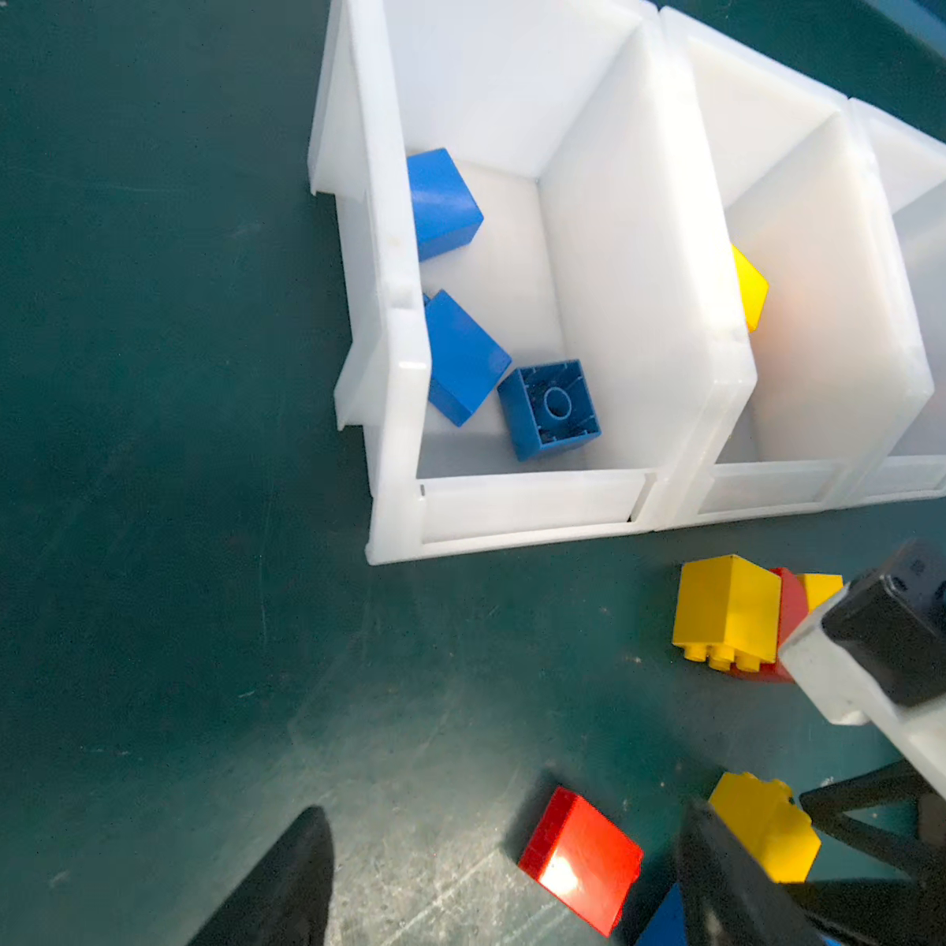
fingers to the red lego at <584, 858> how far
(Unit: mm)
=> 129 mm in a straight line.
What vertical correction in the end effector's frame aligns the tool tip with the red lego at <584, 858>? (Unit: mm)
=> It's 110 mm down.
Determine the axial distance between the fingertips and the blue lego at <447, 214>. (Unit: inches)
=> Estimated 7.0 in.
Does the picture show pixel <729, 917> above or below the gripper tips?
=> In the picture, pixel <729, 917> is below the gripper tips.
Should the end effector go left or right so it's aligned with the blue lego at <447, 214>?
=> Left, judging by the image.
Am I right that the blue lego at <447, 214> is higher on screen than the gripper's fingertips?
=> Yes.
